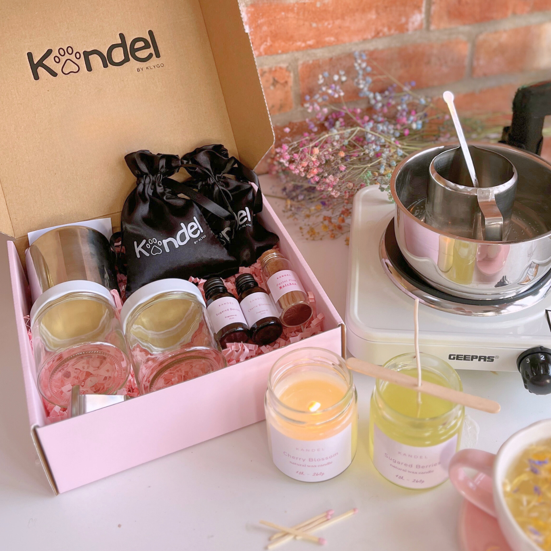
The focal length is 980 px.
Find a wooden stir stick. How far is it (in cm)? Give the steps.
Location: (423, 385)
Endpoints: (346, 362), (498, 410)
Span in the image = √((498 − 346)² + (410 − 362)²) = 159 px
Actual span ≈ 11.0 cm
Depth = focal length × actual span / span in the image = 980 × 11.0 / 159 = 67.8 cm
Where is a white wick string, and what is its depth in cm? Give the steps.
Location: (417, 349)
Endpoints: (416, 299), (417, 416)
Span in the image = √((417 − 416)² + (416 − 299)²) = 117 px
Actual span ≈ 8.2 cm
Depth = focal length × actual span / span in the image = 980 × 8.2 / 117 = 68.7 cm
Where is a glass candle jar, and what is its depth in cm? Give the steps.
Location: (312, 414)
Endpoints: (307, 347), (315, 482)
Span in the image = √((315 − 307)² + (482 − 347)²) = 135 px
Actual span ≈ 9.7 cm
Depth = focal length × actual span / span in the image = 980 × 9.7 / 135 = 70.4 cm
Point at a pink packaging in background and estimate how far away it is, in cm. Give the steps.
Location: (161, 407)
Endpoints: (36, 448), (340, 321)
Span in the image = √((340 − 36)² + (448 − 321)²) = 329 px
Actual span ≈ 23.9 cm
Depth = focal length × actual span / span in the image = 980 × 23.9 / 329 = 71.2 cm
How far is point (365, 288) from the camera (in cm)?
80.5
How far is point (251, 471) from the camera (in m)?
0.731
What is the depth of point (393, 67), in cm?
107.5
